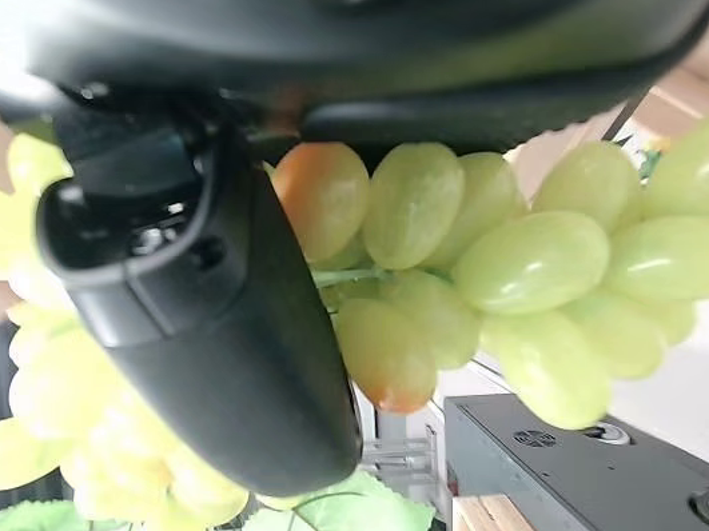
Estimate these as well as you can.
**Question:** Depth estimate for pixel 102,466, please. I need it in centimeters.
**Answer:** approx. 9.4 centimeters

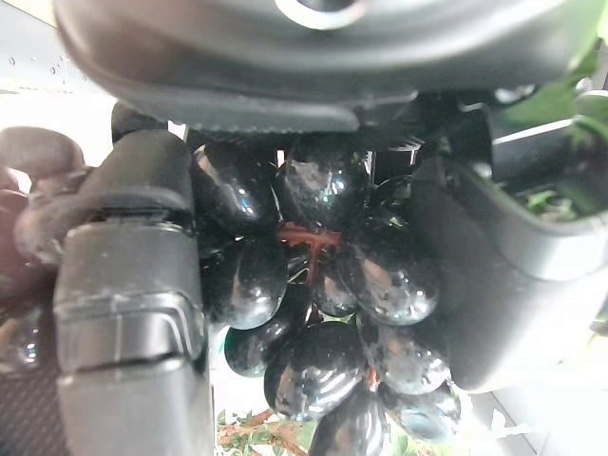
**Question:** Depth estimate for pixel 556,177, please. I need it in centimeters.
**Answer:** approx. 4.6 centimeters

